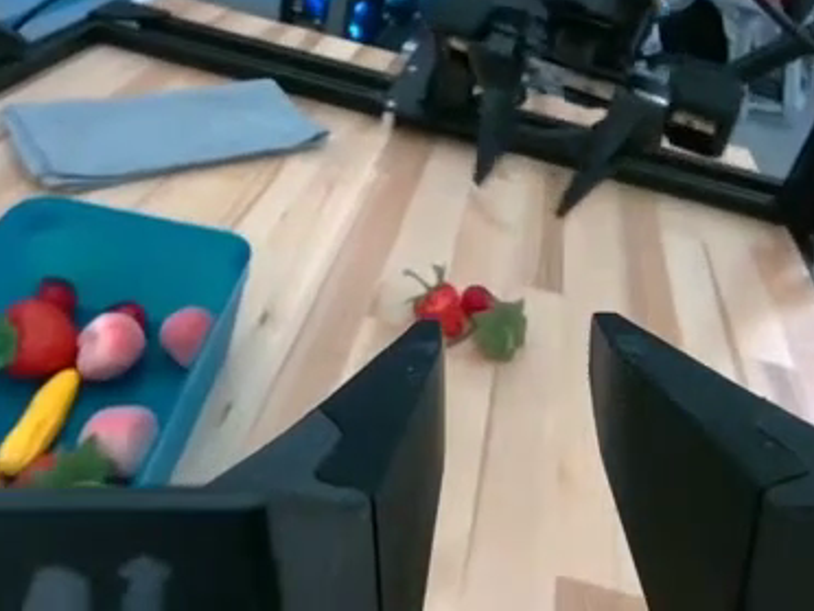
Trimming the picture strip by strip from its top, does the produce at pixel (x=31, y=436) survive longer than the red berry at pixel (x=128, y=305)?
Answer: yes
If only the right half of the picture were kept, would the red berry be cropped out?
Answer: yes
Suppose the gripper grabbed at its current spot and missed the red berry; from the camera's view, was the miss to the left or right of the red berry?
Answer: right
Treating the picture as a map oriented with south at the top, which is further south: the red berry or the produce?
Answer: the red berry
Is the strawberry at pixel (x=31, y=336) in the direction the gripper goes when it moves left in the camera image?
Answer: yes
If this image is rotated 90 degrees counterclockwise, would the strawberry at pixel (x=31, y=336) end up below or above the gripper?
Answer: below
